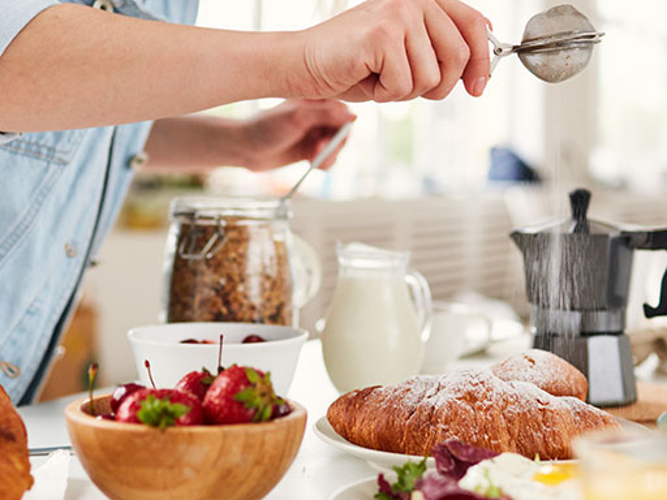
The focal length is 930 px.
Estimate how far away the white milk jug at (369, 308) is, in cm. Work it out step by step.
Edge pixels: (362, 243), (362, 388)
Actual span ≈ 16.5 cm
Span in the image = 388 − 243 = 145 px
Depth = focal length × actual span ÷ span in the image = 930 × 16.5 ÷ 145 = 105.8 cm
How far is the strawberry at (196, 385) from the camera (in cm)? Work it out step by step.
Edge pixels: (204, 368), (189, 394)
Actual span ≈ 2.1 cm
Span in the image = √((204 − 189)² + (394 − 368)²) = 30 px
Depth = focal length × actual span ÷ span in the image = 930 × 2.1 ÷ 30 = 65.1 cm
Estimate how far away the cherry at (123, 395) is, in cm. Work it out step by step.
Edge pixels: (111, 413), (142, 385)
Actual span ≈ 2.9 cm
Span in the image = √((142 − 111)² + (413 − 385)²) = 42 px
Depth = focal length × actual span ÷ span in the image = 930 × 2.9 ÷ 42 = 64.2 cm
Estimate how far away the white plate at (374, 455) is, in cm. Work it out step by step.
Edge pixels: (319, 418), (421, 460)
Actual span ≈ 9.2 cm
Span in the image = √((421 − 319)² + (460 − 418)²) = 110 px
Depth = focal length × actual span ÷ span in the image = 930 × 9.2 ÷ 110 = 77.8 cm
